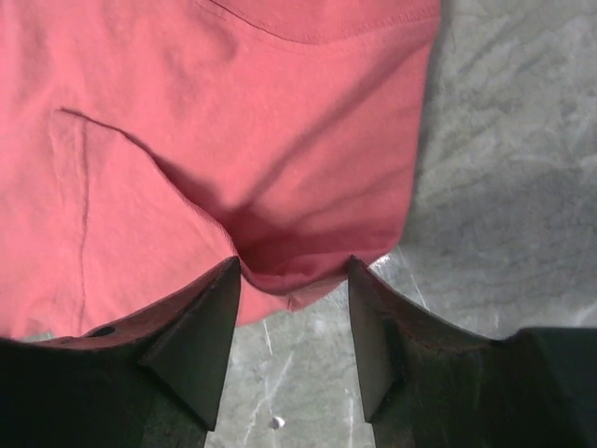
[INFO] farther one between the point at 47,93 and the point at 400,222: the point at 47,93
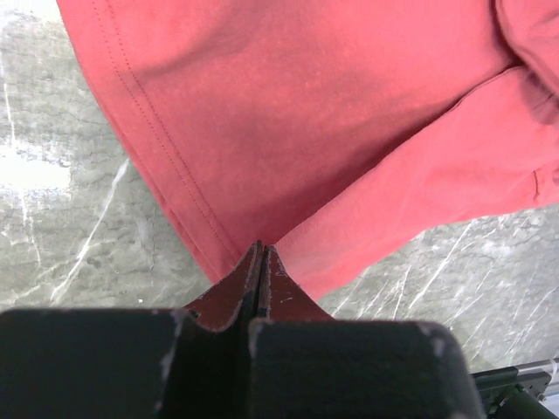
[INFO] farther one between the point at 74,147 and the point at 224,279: the point at 74,147
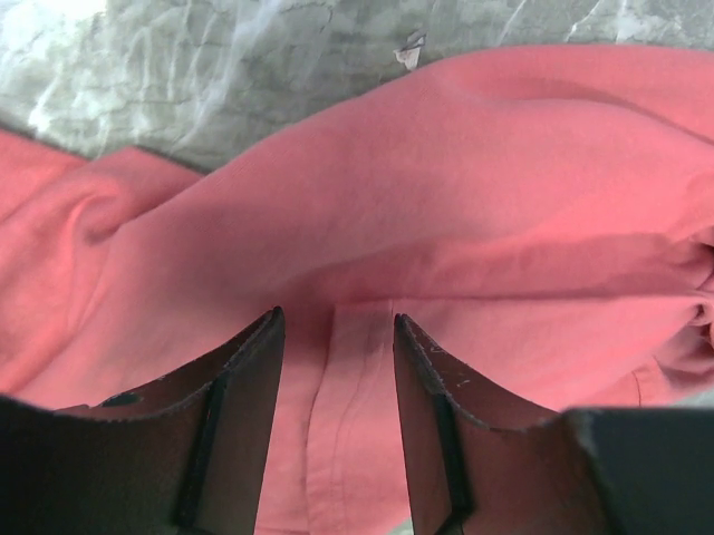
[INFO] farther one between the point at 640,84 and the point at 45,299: the point at 640,84
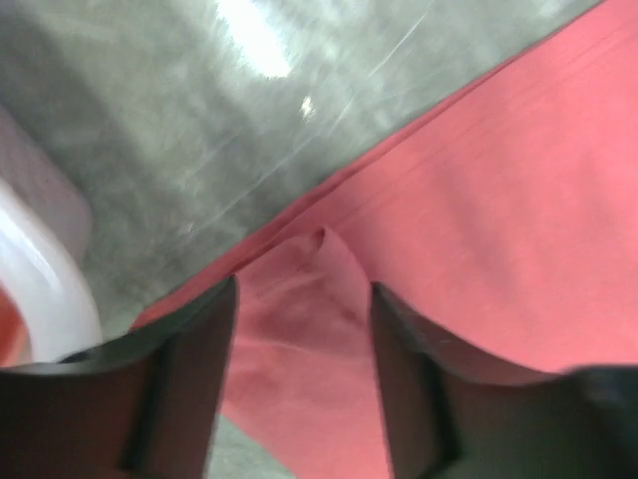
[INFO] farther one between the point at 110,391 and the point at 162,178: the point at 162,178
